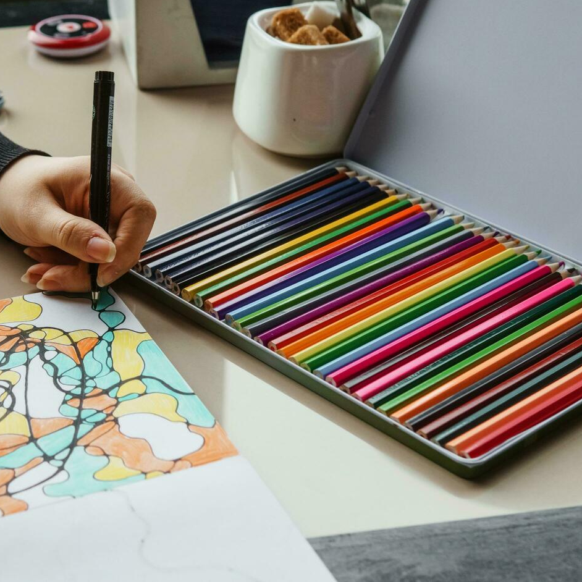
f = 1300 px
From the lens, the colored pencil set located at column 412, row 308 is about 754 mm away.
Relative to the camera, the purple colored pencil located at column 366, row 290 sits at a depth of 773 mm.
The straight-line distance between the orange colored pencil located at column 389, row 299 and the purple colored pencil located at column 366, row 290 is 17 mm.
The camera is separated from the red colored pencil located at column 572, row 393 by 695 mm.
When the spot at column 419, row 36 and the orange colored pencil located at column 389, row 299 are compared by camera distance, the farther is the spot at column 419, row 36.
Taking depth into account, the red colored pencil located at column 572, row 393 and the colored pencil set located at column 412, row 308 are 107 mm apart.
The scene depth at the pink colored pencil located at column 459, row 340 is 728 mm.
The green colored pencil located at column 346, row 277 lies at a distance from the spot at column 225, row 331 of about 86 mm.
